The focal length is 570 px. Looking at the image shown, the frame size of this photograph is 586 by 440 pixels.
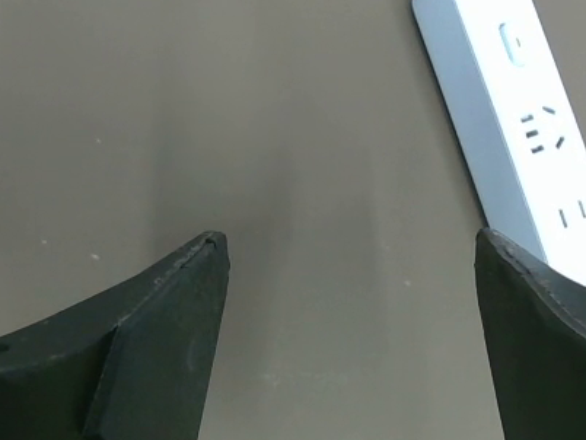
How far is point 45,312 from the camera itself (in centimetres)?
17.5

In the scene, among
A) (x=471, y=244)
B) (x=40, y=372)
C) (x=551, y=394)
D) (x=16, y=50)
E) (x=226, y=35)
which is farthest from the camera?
(x=471, y=244)

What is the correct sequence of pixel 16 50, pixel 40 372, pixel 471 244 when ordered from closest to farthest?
pixel 40 372 → pixel 16 50 → pixel 471 244

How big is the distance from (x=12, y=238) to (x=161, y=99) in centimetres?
6.2

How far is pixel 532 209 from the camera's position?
208 mm

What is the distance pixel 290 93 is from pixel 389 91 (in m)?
0.043

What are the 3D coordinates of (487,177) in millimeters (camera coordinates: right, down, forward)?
(78, -17, 222)

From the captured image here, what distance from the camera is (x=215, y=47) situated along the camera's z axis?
202 mm

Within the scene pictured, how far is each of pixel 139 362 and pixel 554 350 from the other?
0.217ft

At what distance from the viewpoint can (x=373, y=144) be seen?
0.221m

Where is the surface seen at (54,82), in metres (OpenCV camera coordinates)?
(-0.075, -0.043, 0.182)

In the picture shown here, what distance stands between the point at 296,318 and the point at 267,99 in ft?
0.258

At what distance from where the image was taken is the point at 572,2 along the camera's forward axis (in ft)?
0.898

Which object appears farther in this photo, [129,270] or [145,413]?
[129,270]

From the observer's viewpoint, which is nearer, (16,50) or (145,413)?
(145,413)

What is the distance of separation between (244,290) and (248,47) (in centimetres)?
8.8

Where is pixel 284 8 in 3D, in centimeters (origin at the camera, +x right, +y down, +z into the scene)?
(-0.3, -8.2, 21.4)

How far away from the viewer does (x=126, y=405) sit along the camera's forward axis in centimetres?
9.0

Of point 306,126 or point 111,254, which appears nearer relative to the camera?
point 111,254

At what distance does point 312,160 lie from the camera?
211 mm

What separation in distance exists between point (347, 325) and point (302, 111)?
0.080m

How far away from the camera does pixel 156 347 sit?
10.2cm

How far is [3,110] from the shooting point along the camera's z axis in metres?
0.177
